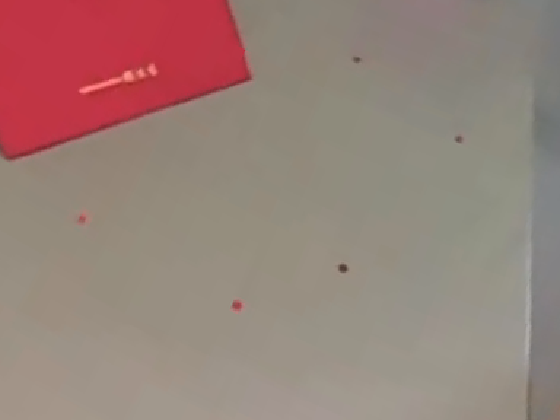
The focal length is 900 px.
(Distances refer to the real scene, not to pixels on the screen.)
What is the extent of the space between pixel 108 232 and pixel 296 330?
0.13m

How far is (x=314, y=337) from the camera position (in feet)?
1.82

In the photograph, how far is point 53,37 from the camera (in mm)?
463

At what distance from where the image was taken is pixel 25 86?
460 millimetres

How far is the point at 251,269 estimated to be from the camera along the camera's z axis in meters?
0.55

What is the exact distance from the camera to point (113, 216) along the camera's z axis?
538 millimetres

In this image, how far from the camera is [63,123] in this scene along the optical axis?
1.518 feet

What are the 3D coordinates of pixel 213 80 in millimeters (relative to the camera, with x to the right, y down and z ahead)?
(-37, -72, 493)

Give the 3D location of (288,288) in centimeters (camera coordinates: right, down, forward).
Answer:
(0.5, 4.6, 54.9)

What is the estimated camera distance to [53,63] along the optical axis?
46.1 cm

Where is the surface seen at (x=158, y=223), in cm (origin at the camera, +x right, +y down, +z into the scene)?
(-7.3, 0.7, 54.3)

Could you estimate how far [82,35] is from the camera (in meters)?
0.47

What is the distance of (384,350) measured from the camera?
54.7 centimetres

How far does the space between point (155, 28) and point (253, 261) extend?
0.503 ft
